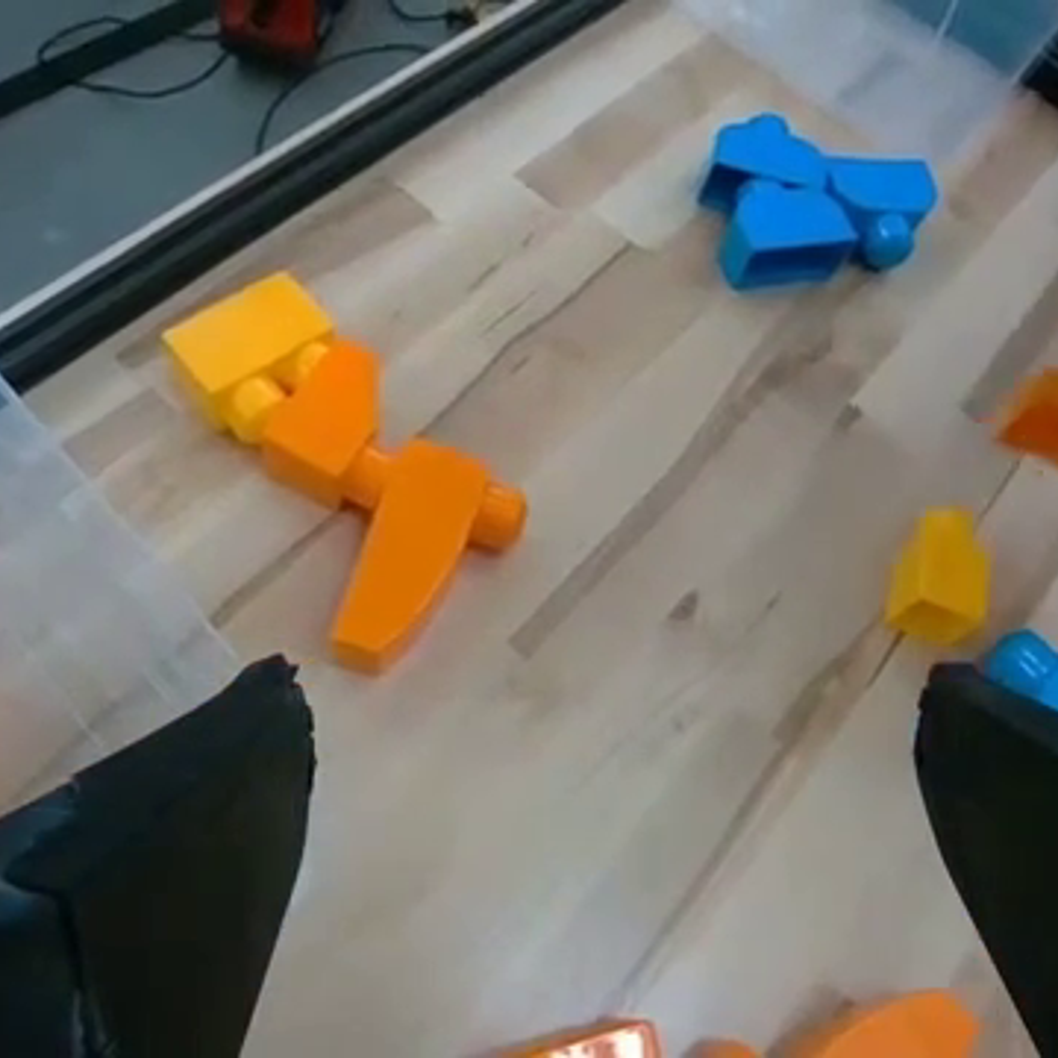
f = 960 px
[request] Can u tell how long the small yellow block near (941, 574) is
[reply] Around 0.060 m, longest side.
